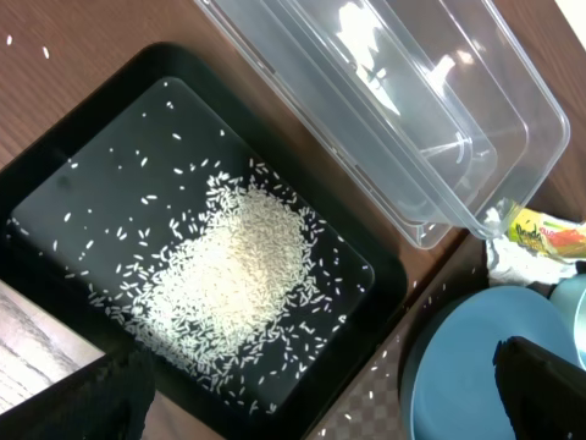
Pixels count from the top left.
Estimate the sideways and vertical offset of the blue dish seen at (449, 397) from the gripper's line of sight.
(a) right: 128mm, then down: 258mm
(b) left: 128mm, then up: 258mm
(c) left: 128mm, then down: 258mm
(d) right: 128mm, then up: 258mm
Answer: (a)
distance from fingertips to the shallow black tray seen at (5, 249)?
(a) 268mm
(b) 424mm
Answer: (a)
How far forward, along the gripper's axis, is the blue dish seen at (449, 397) from the tips of the jaws?
(a) 104mm
(b) 53mm
(c) 204mm
(d) 399mm
Answer: (c)
